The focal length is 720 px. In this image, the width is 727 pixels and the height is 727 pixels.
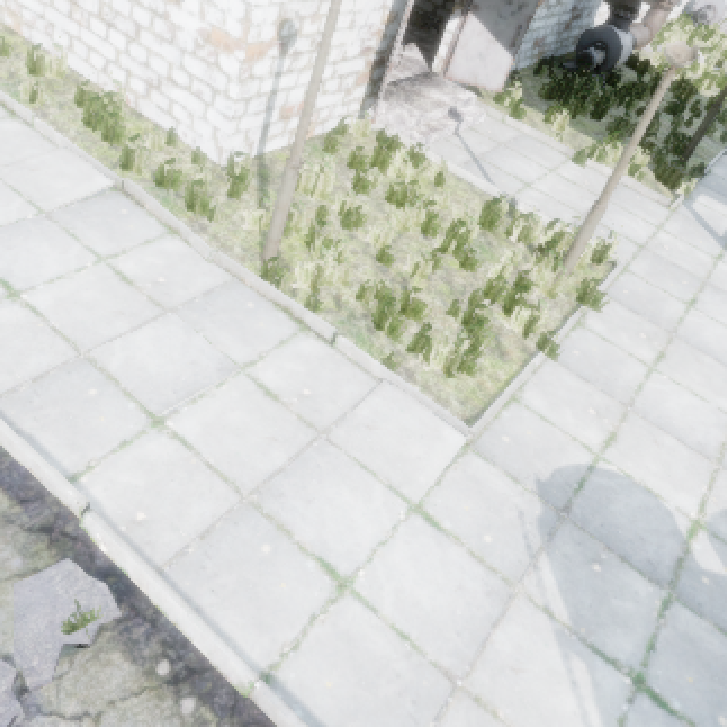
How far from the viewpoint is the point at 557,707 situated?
5.36 metres

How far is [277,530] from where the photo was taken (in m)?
5.67

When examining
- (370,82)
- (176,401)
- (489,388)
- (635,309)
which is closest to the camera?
(176,401)

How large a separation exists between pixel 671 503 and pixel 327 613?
3731mm

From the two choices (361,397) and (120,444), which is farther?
(361,397)

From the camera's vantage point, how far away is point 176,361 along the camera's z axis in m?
6.55

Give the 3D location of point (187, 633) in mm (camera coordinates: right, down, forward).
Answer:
(-1156, 1720, 4851)

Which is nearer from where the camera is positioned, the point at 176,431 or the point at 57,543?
the point at 57,543

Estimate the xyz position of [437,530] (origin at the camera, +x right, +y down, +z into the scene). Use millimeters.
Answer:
(586, 1322, 6137)

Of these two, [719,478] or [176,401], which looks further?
[719,478]

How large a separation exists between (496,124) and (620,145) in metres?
2.30

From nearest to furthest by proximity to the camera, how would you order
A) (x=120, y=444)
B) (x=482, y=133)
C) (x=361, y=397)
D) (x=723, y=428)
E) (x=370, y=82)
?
1. (x=120, y=444)
2. (x=361, y=397)
3. (x=723, y=428)
4. (x=370, y=82)
5. (x=482, y=133)

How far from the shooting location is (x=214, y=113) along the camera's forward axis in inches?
355

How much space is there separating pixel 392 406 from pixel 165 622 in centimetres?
287

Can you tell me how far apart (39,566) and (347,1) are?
26.3 feet

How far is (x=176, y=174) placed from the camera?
8.47 meters

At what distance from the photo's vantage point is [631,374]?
8.59 metres

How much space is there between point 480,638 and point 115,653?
256cm

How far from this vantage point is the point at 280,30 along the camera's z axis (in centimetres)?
860

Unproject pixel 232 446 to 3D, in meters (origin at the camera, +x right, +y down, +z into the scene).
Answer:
(-1.11, 0.67, 6.10)

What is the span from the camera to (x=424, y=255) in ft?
30.2

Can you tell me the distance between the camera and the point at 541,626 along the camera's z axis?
19.0 ft

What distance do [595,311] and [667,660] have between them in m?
4.59
